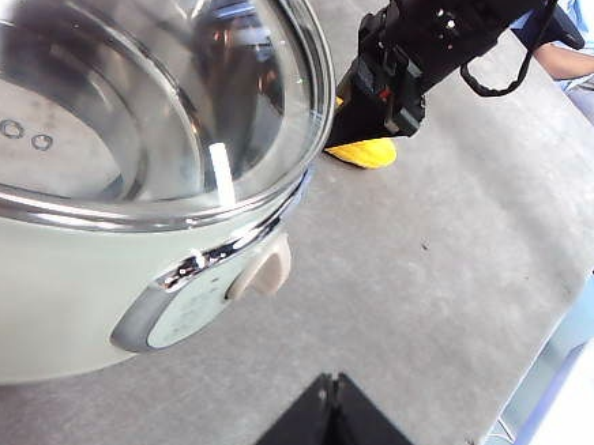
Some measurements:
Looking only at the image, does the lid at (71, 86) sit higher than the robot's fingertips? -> Yes.
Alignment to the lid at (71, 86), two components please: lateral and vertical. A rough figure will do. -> The alignment correction needed for the lid at (71, 86) in the end effector's frame is 144 millimetres left and 47 millimetres up.
